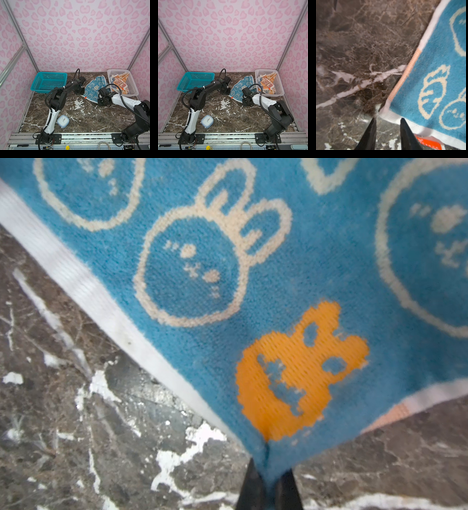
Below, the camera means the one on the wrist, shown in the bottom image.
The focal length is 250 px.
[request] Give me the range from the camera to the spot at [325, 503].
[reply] 5 inches
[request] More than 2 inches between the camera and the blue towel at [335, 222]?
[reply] yep
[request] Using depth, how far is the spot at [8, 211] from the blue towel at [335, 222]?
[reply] 5 inches
